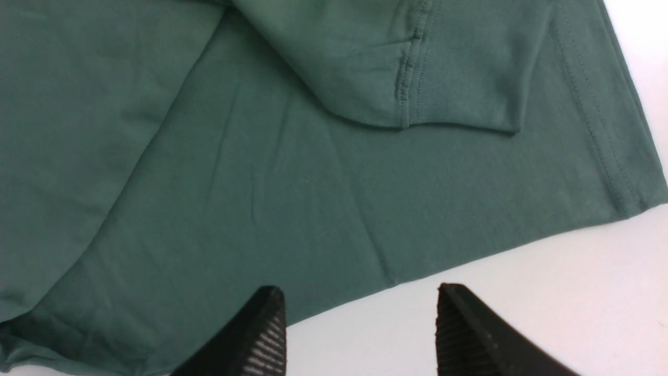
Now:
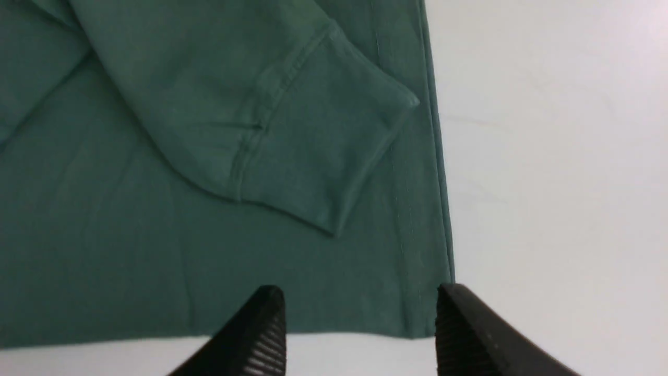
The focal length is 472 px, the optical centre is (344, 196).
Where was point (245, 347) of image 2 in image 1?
on the gripper
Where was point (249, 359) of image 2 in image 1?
on the gripper
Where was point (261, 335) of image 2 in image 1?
on the gripper
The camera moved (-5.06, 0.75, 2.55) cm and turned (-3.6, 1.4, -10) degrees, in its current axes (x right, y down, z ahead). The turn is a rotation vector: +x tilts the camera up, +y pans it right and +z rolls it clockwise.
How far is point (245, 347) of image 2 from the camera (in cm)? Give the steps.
Match in image 1: it moves with the camera, so can't triangulate
Depth by eye ~ 8.6 cm
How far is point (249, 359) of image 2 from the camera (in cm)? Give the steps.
Match in image 1: it moves with the camera, so can't triangulate
Depth by eye ~ 8.5 cm
